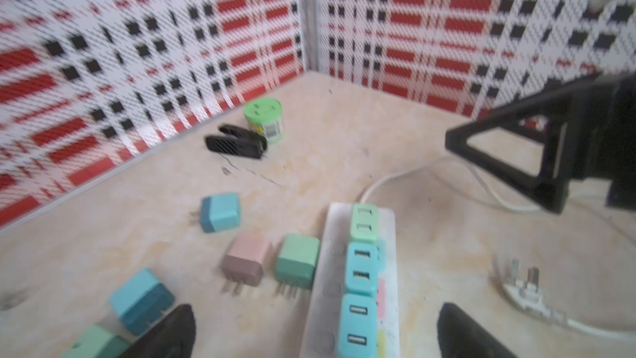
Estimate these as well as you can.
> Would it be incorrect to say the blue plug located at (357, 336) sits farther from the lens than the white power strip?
yes
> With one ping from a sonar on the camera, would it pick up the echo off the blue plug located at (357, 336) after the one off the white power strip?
no
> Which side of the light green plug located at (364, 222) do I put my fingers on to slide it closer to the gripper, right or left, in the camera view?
right
